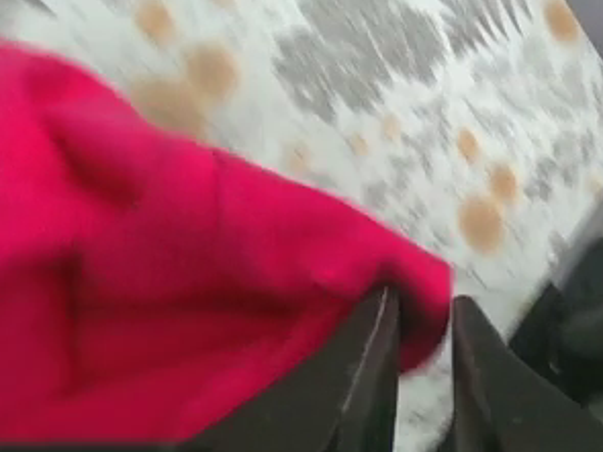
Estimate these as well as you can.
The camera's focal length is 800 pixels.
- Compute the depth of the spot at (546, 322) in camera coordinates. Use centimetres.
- Approx. 53.1 centimeters
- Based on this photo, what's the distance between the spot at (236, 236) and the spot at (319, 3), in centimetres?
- Approx. 37.7 centimeters
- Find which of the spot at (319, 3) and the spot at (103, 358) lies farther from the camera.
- The spot at (319, 3)
